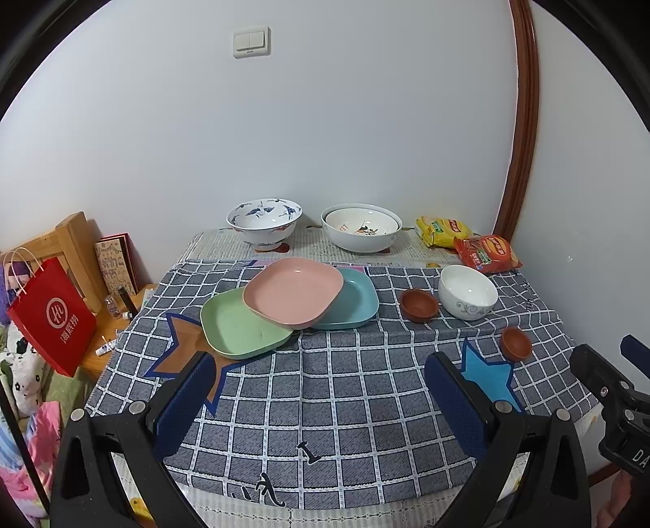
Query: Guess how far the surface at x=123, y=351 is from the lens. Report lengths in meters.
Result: Roughly 0.298 m from the viewpoint.
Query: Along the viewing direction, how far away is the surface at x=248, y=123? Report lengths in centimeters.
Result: Looks like 51.1 cm.
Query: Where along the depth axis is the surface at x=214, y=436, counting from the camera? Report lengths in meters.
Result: Estimated at 0.241 m.
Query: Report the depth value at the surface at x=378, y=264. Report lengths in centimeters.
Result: Roughly 52.6 cm.
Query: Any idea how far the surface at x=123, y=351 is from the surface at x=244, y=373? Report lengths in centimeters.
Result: Roughly 21.3 cm.
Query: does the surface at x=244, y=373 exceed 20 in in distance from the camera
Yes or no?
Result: No
